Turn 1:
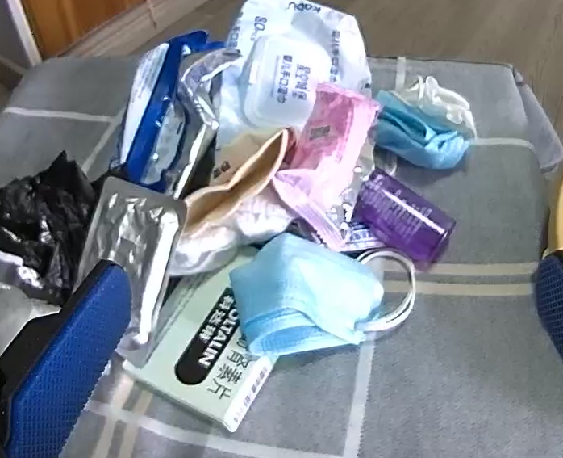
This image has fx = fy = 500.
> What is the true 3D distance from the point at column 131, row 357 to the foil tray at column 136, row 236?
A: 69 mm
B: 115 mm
A
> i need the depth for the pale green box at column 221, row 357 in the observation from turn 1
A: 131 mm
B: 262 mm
B
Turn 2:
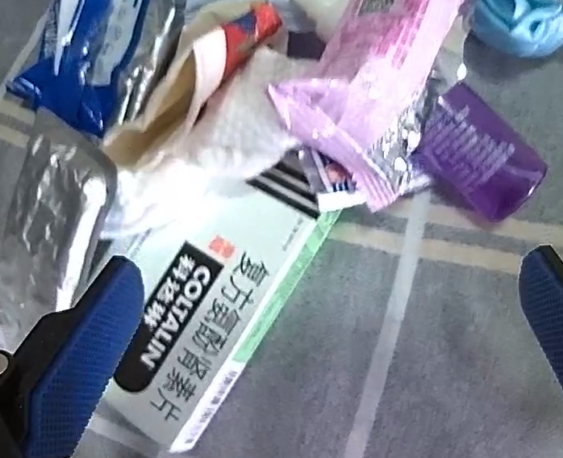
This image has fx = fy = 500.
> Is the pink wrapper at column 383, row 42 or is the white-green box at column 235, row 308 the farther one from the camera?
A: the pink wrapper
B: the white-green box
B
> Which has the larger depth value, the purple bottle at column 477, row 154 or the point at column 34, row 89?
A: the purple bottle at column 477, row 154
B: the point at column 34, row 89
B
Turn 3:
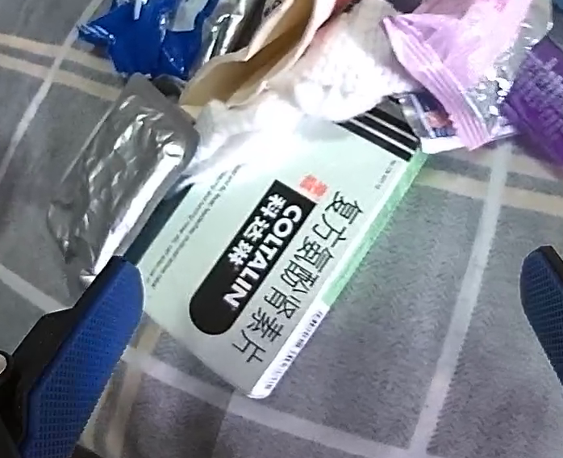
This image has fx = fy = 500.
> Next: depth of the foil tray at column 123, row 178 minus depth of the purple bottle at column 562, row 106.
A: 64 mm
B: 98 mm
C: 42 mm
C
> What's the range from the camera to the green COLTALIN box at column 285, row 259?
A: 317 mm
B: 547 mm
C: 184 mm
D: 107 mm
C
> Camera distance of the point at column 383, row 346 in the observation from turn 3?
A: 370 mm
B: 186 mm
B
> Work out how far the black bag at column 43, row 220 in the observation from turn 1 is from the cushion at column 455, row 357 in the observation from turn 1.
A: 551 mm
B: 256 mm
B
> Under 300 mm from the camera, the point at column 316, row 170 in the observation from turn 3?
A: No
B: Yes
B
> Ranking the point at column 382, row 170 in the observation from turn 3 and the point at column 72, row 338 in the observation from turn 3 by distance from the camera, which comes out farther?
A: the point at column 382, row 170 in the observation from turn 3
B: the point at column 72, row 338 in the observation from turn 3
A
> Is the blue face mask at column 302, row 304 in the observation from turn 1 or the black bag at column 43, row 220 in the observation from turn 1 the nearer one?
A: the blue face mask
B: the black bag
A
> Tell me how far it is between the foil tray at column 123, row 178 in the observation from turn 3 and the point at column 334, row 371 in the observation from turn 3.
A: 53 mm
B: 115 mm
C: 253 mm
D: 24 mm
B
